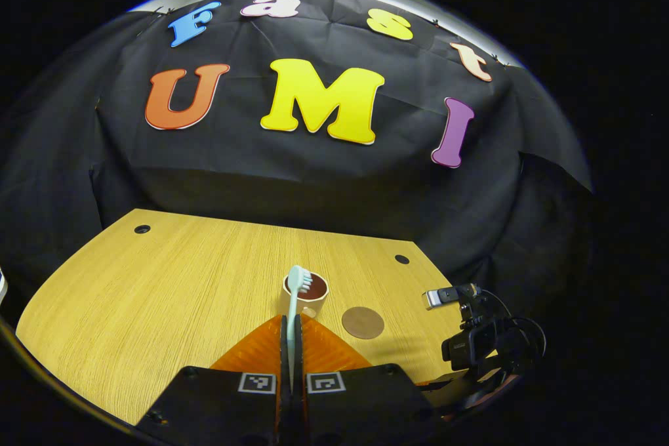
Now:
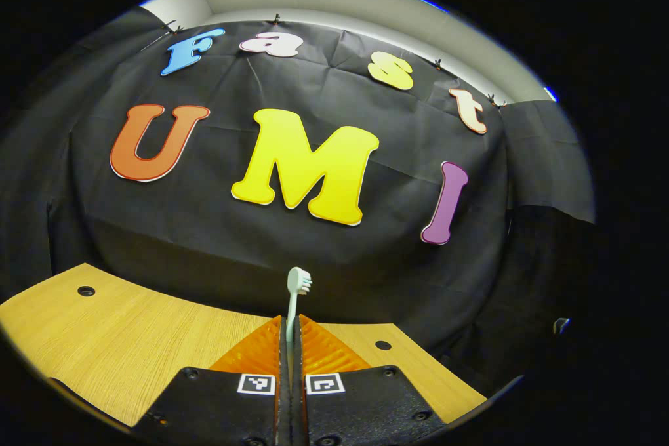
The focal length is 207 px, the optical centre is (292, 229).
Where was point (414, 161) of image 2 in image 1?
[420, 96]
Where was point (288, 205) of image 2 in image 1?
[310, 130]
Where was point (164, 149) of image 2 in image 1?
[195, 101]
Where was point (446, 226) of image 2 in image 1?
[456, 152]
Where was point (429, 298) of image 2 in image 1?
[444, 220]
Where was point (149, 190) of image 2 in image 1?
[187, 134]
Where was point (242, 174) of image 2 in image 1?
[268, 110]
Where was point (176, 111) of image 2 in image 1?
[198, 70]
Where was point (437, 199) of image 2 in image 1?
[444, 127]
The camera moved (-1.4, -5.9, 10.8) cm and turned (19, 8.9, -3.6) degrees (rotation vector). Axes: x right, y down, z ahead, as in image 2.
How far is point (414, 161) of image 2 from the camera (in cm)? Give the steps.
Match in image 1: (420, 96)
Lens distortion: too large to triangulate
Estimated depth ≈ 51.6 cm
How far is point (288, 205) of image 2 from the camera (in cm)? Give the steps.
Match in image 1: (310, 130)
Lens distortion: too large to triangulate
Estimated depth ≈ 48.4 cm
